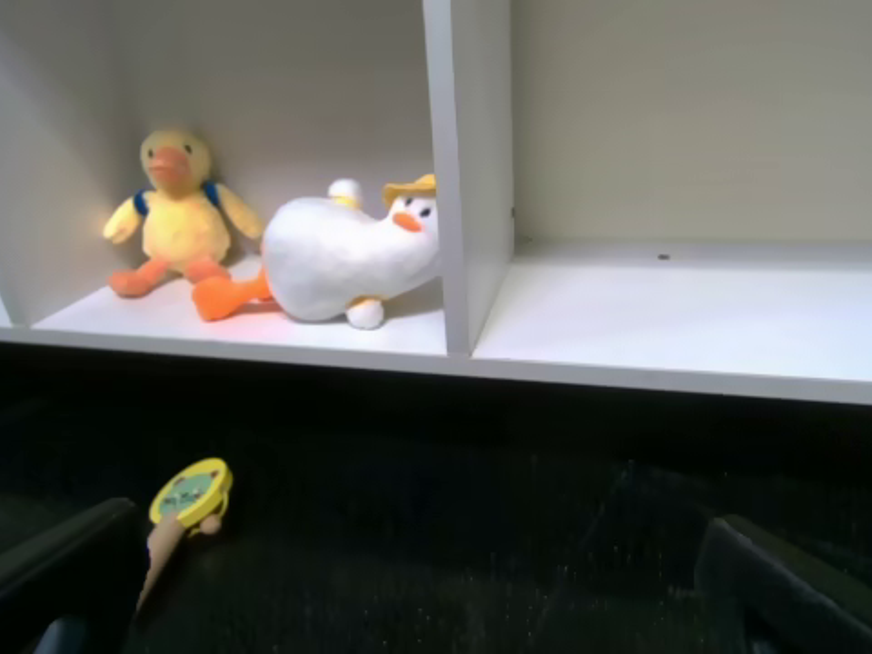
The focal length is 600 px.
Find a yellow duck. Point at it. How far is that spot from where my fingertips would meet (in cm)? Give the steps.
Where the fingertips would meet: at (431, 515), depth: about 9.9 cm
Yellow duck: at (184, 208), depth: about 45.4 cm
Forward = object depth - fingertip depth = 45.4 - 9.9 = 35.5 cm
Right of the fingertips: about -18.8 cm
Down from the fingertips: about -12.6 cm
Total distance = sqrt(forward^2 + right^2 + down^2) = sqrt(35.5^2 + (-18.8)^2 + (-12.6)^2) = 42.1 cm
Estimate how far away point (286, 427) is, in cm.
42.6
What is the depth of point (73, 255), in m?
0.443
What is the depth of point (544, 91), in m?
0.432
